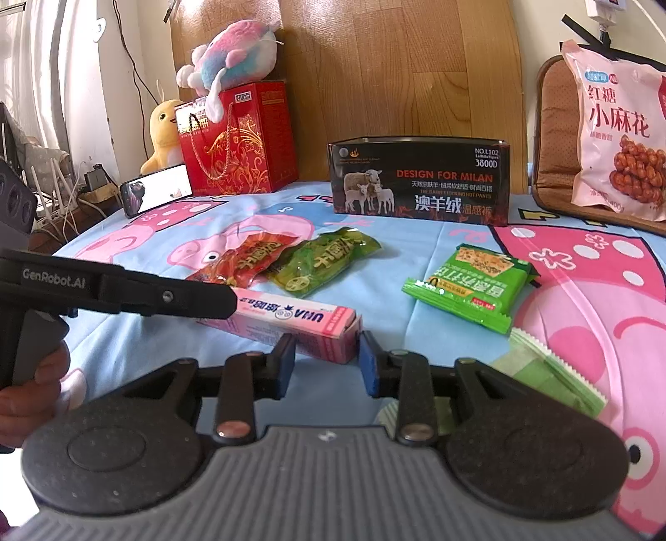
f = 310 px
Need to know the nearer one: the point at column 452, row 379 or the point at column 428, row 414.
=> The point at column 428, row 414.
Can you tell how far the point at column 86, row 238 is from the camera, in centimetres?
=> 47.5 centimetres.
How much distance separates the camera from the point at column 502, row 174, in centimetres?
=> 26.1 centimetres.
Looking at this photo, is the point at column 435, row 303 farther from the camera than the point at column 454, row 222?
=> No.
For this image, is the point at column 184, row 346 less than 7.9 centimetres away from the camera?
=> No.
